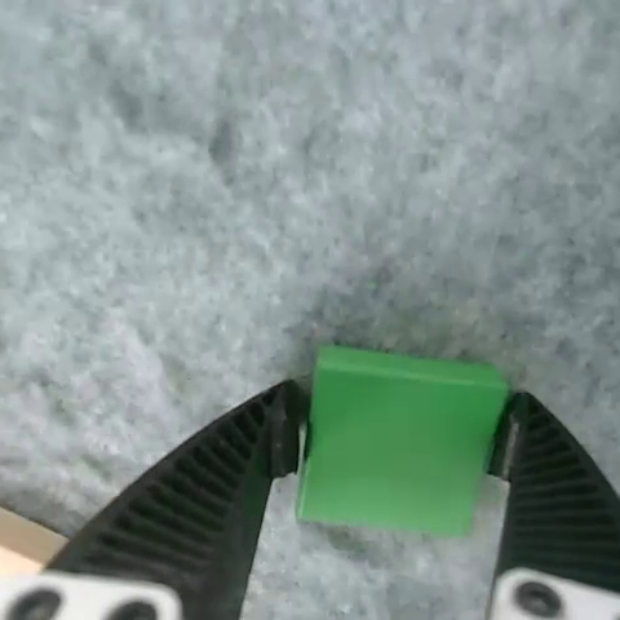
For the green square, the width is 1.4 inches.
